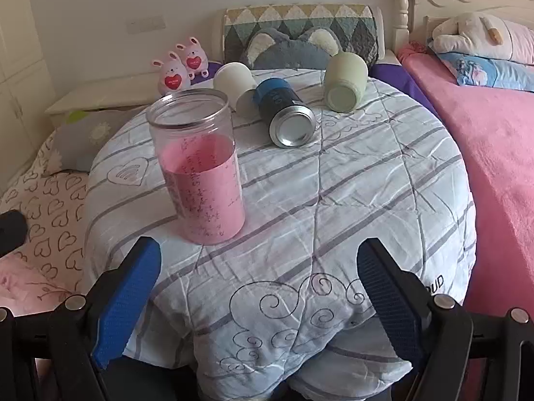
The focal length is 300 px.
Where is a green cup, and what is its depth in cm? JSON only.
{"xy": [343, 85], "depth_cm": 43.8}
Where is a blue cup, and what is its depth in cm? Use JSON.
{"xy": [285, 112], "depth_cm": 37.2}
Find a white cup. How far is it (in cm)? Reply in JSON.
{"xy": [235, 83], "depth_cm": 47.6}
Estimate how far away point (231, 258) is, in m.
0.261
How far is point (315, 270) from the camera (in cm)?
24.0
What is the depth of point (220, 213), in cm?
25.6
